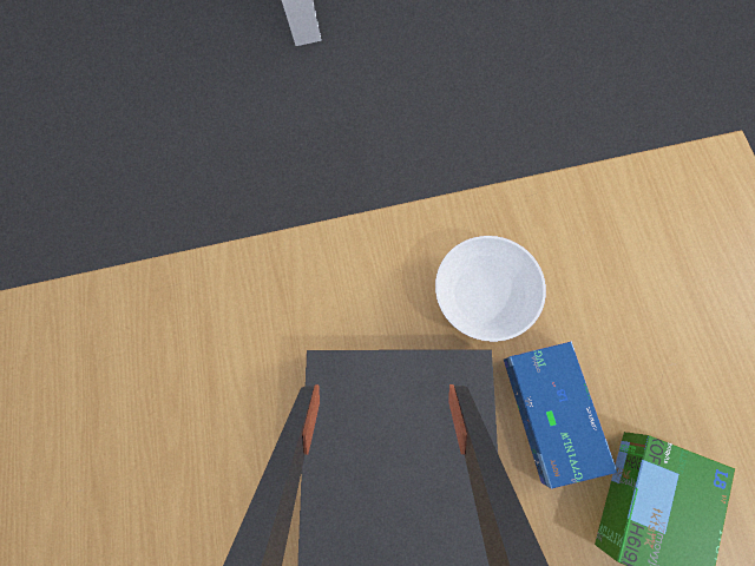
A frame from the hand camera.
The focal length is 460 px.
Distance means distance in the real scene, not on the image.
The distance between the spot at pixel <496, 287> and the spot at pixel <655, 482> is 175 mm.
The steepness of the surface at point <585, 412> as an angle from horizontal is 0°.
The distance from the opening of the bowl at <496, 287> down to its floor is 23 mm.
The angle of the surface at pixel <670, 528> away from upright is 90°.
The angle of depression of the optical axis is 75°.
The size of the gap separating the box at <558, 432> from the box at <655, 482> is 8 mm.
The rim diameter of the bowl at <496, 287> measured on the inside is 82 mm.
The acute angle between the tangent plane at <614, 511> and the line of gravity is 0°.
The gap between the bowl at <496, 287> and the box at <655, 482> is 106 mm.
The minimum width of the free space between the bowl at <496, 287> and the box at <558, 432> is 13 mm.
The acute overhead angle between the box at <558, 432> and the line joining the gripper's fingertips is 77°.
